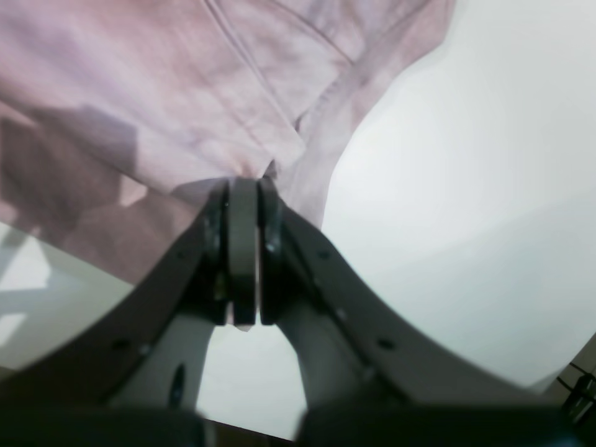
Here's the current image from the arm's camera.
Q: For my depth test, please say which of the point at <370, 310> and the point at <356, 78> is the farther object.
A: the point at <356, 78>
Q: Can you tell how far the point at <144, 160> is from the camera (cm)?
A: around 12.9 cm
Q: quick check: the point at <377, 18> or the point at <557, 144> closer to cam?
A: the point at <377, 18>
